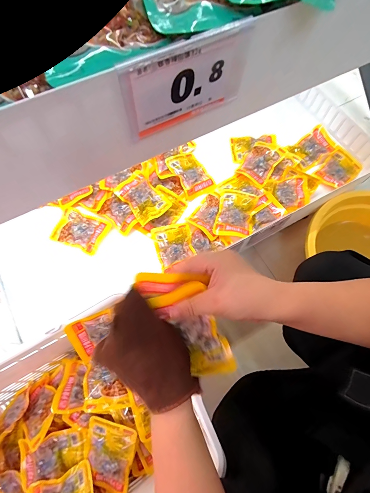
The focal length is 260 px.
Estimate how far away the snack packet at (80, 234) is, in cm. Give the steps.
Edges: (58, 222), (103, 239)
Real span ≈ 10.7 cm
Apparent span = √((103 − 58)² + (239 − 222)²) = 48 px
Depth = focal length × real span / apparent span = 260 × 10.7 / 48 = 58.0 cm
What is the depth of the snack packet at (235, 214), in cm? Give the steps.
Edges: (239, 192), (230, 236)
Real span ≈ 10.3 cm
Apparent span = √((239 − 230)² + (236 − 192)²) = 45 px
Depth = focal length × real span / apparent span = 260 × 10.3 / 45 = 59.5 cm
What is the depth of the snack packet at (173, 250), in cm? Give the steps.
Edges: (167, 225), (180, 261)
Real span ≈ 8.4 cm
Apparent span = √((180 − 167)² + (261 − 225)²) = 38 px
Depth = focal length × real span / apparent span = 260 × 8.4 / 38 = 57.5 cm
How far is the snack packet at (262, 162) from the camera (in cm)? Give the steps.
Edges: (278, 145), (252, 181)
Real span ≈ 11.0 cm
Apparent span = √((278 − 252)² + (181 − 145)²) = 44 px
Depth = focal length × real span / apparent span = 260 × 11.0 / 44 = 65.0 cm
